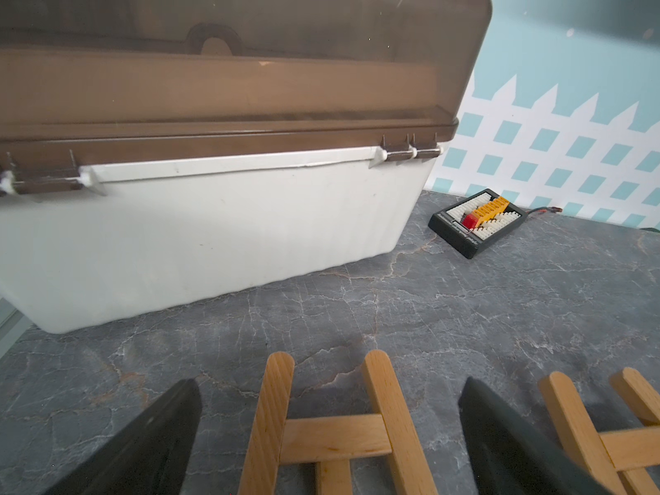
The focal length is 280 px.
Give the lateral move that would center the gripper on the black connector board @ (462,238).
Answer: right by 16.0 cm
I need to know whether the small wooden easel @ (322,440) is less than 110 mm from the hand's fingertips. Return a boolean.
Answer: true
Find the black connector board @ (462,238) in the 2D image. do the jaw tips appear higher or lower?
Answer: lower
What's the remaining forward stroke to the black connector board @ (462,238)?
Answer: 23.2 cm
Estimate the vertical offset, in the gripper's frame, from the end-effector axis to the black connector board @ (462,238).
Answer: down by 5.8 cm
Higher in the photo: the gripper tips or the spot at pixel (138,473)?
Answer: the gripper tips
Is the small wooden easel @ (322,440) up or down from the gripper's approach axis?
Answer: down
